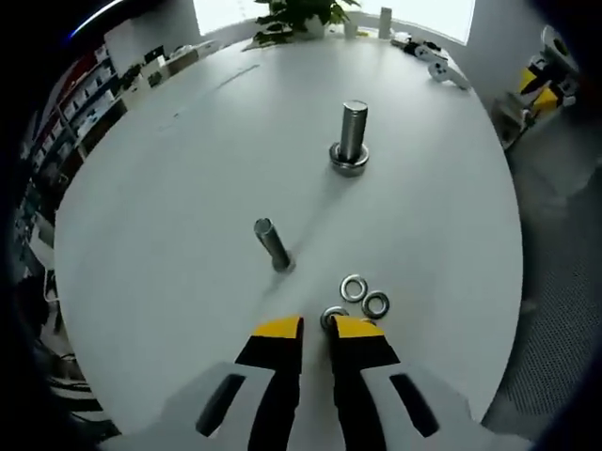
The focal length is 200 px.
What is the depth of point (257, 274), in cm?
14.0
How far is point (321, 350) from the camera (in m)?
0.114
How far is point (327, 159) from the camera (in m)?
0.188
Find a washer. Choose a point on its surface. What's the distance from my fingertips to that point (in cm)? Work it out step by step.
Where the fingertips would meet: pixel (309, 305), depth ≈ 12.4 cm
Washer: pixel (354, 277), depth ≈ 13.6 cm
Forward = object depth − fingertip depth = 13.6 − 12.4 = 1.2 cm
Right of the fingertips ≈ 3.1 cm
Down from the fingertips ≈ -1.6 cm
Distance = √(forward² + right² + down²) = √(1.2² + 3.1² + (-1.6)²) = 3.7 cm
